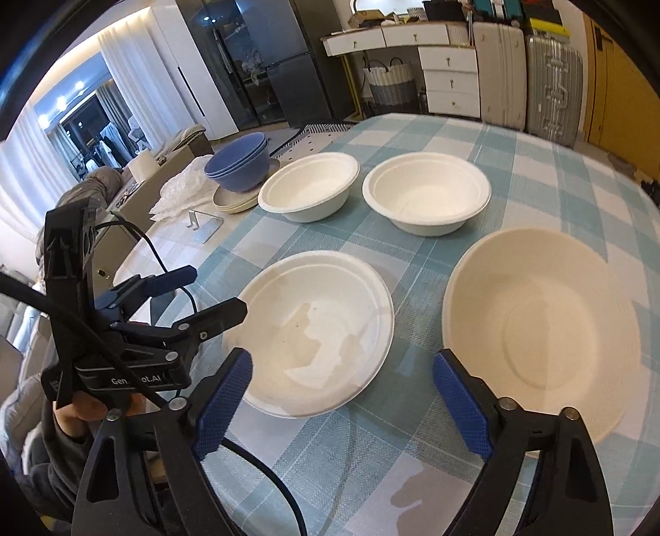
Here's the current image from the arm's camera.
(1) Which sits closer to the camera, point x=388, y=107 or point x=498, y=315, in this frame?
Solution: point x=498, y=315
(2) How far does point x=301, y=436 lie from the point of view of this shot? (in cm)
Solution: 18.7
(3) Depth estimate for point x=359, y=375, please. (in cm)
Solution: 16.7
